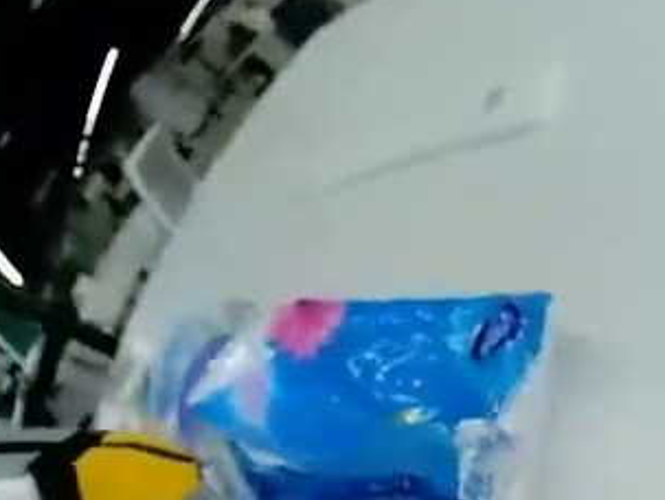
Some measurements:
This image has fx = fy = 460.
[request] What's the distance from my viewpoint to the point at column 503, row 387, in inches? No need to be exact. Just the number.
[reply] 4
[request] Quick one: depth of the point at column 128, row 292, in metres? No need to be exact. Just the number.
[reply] 2.05
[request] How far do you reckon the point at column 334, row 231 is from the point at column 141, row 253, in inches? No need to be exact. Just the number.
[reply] 85
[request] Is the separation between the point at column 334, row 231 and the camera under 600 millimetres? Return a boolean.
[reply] true
